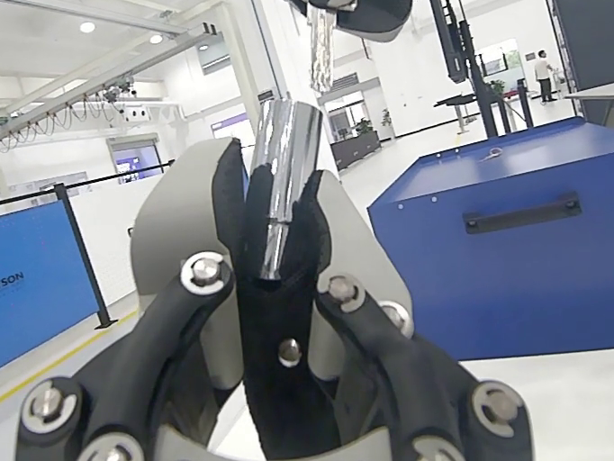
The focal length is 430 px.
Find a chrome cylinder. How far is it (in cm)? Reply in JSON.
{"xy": [288, 126], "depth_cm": 12.6}
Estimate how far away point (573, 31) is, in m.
3.230
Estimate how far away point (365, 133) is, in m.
7.584
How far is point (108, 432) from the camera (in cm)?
6.7
